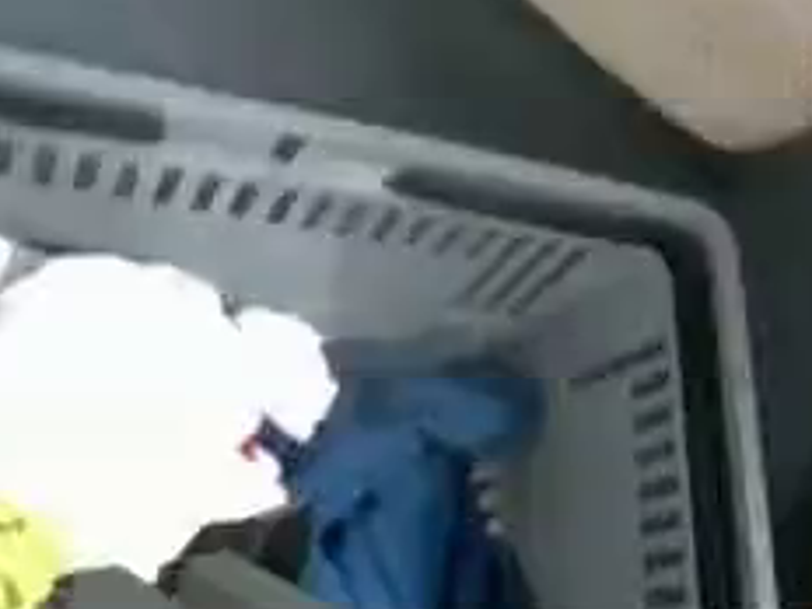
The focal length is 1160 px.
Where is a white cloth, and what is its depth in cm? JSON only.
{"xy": [68, 383], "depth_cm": 46.3}
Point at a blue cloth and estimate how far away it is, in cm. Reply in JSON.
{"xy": [407, 561], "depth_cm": 56.4}
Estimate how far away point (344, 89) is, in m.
0.75
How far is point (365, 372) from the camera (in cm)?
60.0
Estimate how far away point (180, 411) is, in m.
0.50
